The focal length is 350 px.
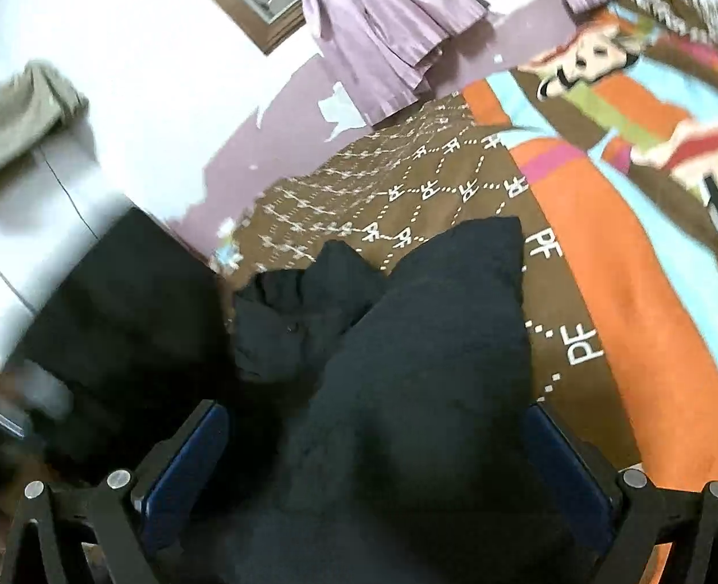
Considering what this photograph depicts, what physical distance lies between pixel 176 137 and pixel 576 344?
1.422 metres

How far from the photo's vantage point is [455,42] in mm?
805

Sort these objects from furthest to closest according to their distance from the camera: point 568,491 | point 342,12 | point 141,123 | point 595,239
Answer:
point 141,123, point 342,12, point 595,239, point 568,491

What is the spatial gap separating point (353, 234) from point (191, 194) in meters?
1.091

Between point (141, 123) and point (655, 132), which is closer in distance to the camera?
point (655, 132)

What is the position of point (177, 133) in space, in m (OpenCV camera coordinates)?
(-0.705, -0.610, 1.128)

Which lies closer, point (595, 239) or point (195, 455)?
point (195, 455)

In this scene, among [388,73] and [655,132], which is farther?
[388,73]

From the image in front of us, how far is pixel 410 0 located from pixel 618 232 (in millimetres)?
893

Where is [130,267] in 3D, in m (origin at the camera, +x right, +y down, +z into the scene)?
(-0.871, -0.098, 1.133)

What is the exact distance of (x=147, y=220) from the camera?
131.4cm

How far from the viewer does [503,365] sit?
0.185 metres

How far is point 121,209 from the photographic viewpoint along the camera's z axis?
4.165 ft

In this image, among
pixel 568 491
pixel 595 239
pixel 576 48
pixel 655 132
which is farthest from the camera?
pixel 576 48

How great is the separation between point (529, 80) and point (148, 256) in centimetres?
140.2

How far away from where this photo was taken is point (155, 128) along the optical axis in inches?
43.70

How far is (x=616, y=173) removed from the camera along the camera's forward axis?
25.4 centimetres

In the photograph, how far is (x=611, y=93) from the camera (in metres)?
0.437

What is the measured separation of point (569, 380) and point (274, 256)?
1.985 feet

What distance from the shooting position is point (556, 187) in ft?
0.934

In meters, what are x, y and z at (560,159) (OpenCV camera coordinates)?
(0.206, -0.140, 0.302)

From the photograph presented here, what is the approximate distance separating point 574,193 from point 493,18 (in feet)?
2.841

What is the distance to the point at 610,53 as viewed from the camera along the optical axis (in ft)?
1.589
